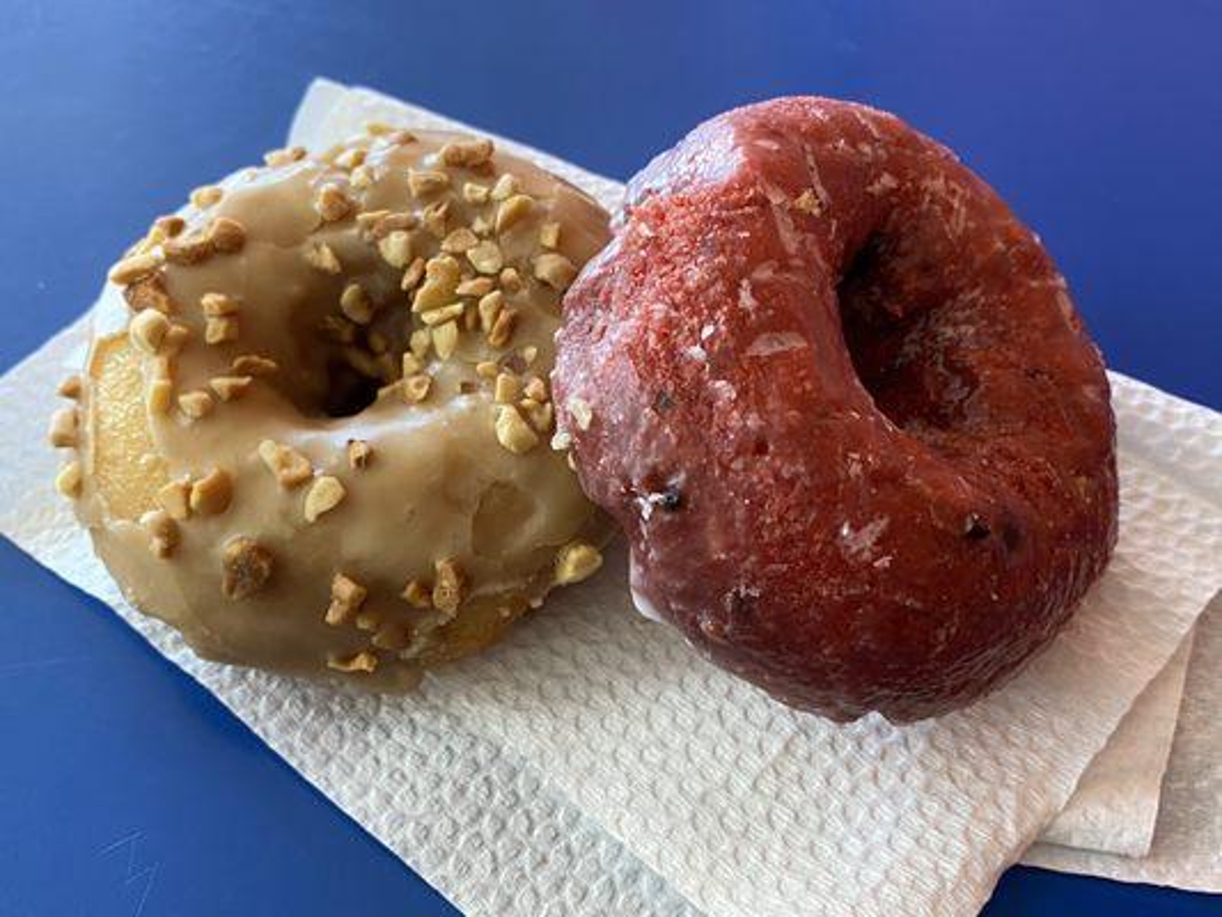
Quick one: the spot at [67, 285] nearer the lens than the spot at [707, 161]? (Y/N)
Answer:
N
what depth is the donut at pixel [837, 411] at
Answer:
274 mm or so.
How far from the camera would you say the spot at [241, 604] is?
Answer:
The depth is 303 mm.
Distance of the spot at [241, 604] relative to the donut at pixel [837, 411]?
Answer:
Close to 93 mm.
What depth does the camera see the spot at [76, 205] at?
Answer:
It's roughly 406 mm from the lens.
